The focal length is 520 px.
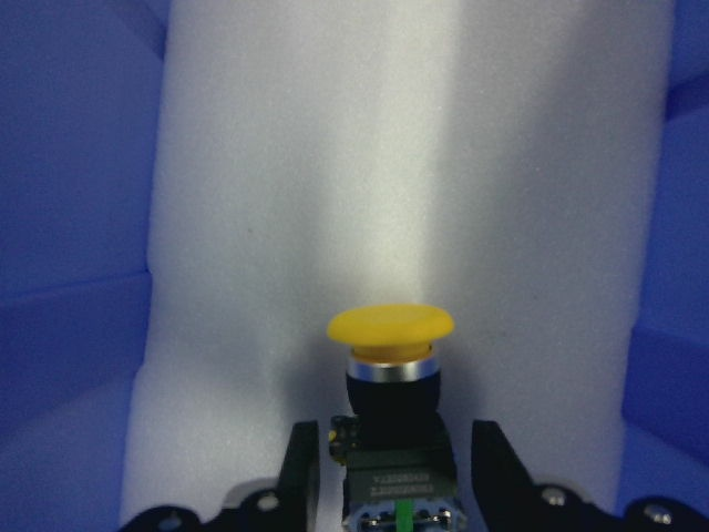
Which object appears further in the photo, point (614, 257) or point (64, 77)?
point (614, 257)

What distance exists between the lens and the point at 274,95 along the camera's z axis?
7.02 inches

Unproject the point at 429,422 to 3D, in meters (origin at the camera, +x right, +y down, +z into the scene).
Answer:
(0.022, 0.048, 0.157)

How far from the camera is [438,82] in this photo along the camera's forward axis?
180 mm

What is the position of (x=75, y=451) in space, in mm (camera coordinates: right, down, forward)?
(-79, 52, 145)

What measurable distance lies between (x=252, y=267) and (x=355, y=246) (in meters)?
0.04

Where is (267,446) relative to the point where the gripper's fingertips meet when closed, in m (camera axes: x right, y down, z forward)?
(-0.043, 0.006, 0.023)

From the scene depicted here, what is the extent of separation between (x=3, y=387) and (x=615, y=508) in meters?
0.20

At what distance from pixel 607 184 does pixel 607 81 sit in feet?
0.12

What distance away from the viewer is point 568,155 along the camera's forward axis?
0.18 metres

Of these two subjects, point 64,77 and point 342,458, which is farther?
point 342,458

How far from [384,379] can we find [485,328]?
50 millimetres

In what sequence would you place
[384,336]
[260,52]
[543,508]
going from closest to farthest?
1. [543,508]
2. [384,336]
3. [260,52]

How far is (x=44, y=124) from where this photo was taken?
0.11 metres

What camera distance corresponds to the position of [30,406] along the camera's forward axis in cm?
12.0

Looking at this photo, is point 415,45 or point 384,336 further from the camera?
point 415,45

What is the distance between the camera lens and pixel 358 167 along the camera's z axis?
0.591 feet

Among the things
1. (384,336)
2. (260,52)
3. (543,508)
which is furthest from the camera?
(260,52)

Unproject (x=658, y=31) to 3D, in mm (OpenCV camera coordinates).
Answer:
(106, -83, 180)

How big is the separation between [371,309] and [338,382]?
0.097 ft

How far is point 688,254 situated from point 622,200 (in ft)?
0.10

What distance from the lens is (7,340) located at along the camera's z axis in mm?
108

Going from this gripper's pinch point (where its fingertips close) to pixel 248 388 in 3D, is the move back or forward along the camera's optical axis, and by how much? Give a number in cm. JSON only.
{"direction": "forward", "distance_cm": 2.2}

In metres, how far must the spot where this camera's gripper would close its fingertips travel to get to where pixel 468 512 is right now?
0.05

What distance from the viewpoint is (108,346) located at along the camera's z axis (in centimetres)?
15.3

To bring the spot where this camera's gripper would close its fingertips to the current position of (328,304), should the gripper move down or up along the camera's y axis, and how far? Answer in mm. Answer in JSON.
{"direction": "up", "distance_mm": 44}

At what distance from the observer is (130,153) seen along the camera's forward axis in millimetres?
157
